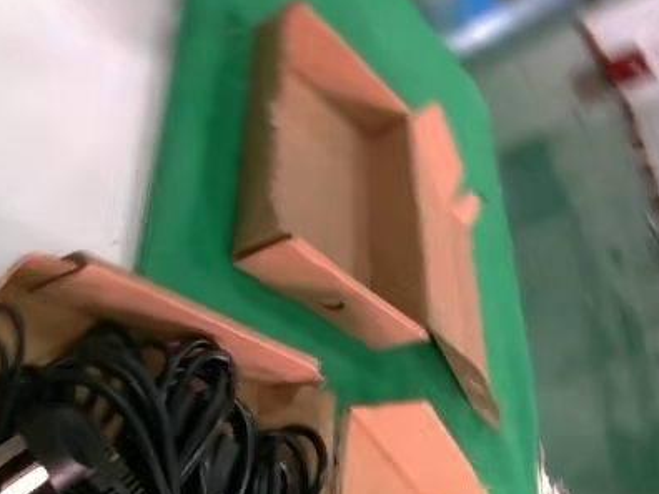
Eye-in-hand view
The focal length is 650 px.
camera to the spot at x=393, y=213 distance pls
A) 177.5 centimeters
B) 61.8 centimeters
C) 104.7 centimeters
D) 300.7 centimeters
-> B
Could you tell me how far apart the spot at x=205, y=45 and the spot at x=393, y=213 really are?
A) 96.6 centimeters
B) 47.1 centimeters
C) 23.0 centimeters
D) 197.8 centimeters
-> C
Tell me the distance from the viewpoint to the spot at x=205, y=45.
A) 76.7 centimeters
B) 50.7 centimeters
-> B
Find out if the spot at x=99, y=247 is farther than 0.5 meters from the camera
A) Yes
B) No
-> B
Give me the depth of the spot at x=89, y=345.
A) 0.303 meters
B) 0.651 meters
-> A
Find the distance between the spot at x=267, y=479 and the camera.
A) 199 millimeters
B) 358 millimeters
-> B
